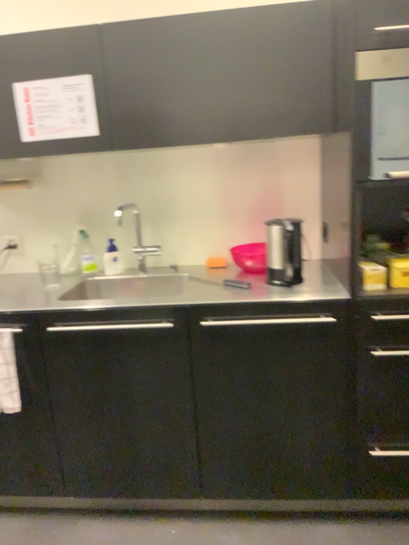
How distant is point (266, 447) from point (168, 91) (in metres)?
1.36

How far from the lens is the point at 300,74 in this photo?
1.60m

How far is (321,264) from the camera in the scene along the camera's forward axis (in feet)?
6.01

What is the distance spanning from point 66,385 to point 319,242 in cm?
118

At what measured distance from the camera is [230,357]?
1615 millimetres

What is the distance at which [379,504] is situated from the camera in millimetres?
1653

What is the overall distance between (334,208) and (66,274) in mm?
1298

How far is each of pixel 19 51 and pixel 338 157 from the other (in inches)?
52.4

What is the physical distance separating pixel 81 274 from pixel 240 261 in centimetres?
76

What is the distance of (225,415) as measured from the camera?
167 centimetres

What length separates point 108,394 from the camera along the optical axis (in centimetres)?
171

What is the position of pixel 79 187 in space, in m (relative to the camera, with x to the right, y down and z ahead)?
(-0.59, -0.37, 2.15)

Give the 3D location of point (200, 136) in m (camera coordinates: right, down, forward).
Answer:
(-0.01, -0.49, 1.71)

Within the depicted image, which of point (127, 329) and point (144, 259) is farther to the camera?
point (144, 259)

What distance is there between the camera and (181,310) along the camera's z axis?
1593 millimetres

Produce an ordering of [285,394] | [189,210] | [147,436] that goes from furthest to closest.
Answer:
[189,210]
[147,436]
[285,394]

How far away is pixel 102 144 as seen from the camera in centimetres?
174

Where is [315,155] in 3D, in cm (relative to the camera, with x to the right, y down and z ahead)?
(49, -49, 201)

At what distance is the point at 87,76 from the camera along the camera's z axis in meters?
1.69

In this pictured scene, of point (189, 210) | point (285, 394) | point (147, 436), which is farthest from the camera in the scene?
point (189, 210)

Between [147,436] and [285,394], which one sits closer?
[285,394]

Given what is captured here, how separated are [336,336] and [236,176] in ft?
2.88

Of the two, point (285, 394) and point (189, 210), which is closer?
point (285, 394)
